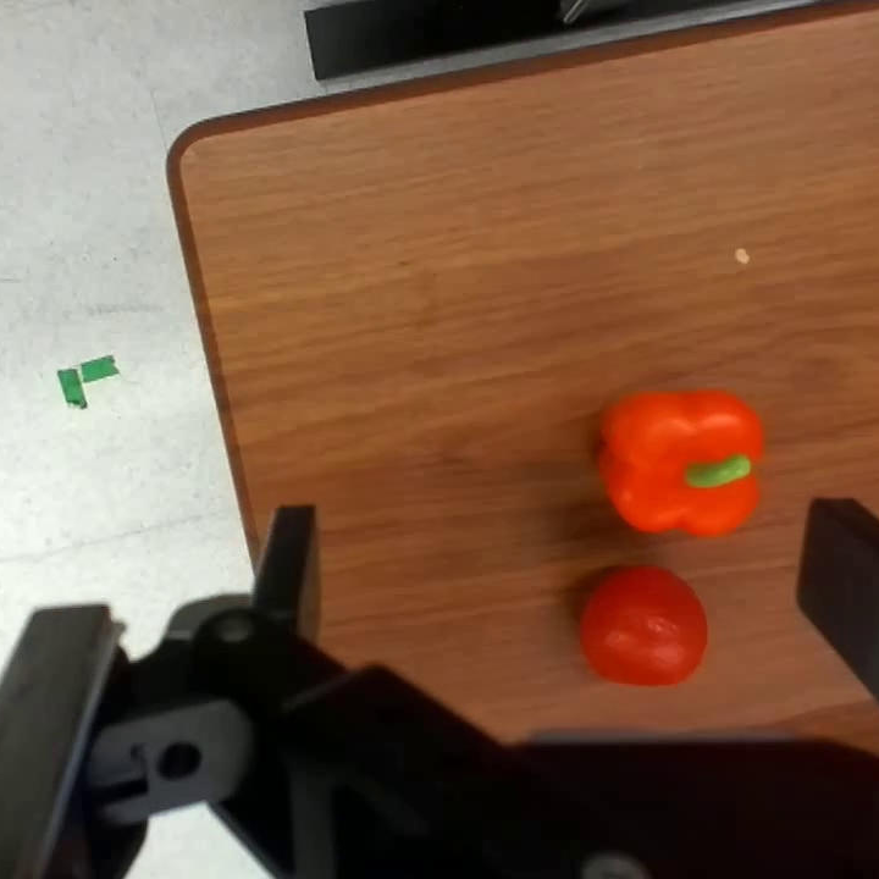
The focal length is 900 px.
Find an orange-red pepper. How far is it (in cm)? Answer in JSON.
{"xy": [683, 437], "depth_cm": 26.2}
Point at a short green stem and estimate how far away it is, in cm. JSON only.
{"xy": [716, 474], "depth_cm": 25.6}
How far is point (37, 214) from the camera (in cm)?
99.6
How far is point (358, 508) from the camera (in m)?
0.328
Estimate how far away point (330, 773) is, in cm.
8.9
